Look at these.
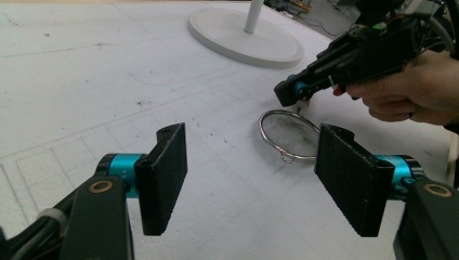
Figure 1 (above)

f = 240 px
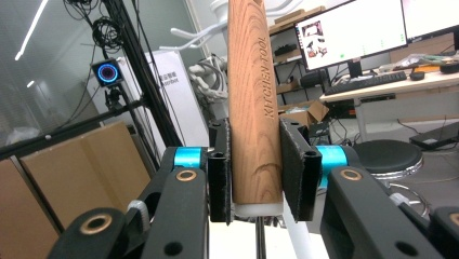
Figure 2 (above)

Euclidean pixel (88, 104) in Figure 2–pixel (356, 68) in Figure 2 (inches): 95.8
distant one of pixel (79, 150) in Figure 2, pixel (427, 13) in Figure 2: pixel (79, 150) in Figure 2
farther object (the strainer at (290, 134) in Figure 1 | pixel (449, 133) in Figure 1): pixel (449, 133) in Figure 1
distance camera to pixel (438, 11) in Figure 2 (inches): 44.9
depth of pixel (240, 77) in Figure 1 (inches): 12.2
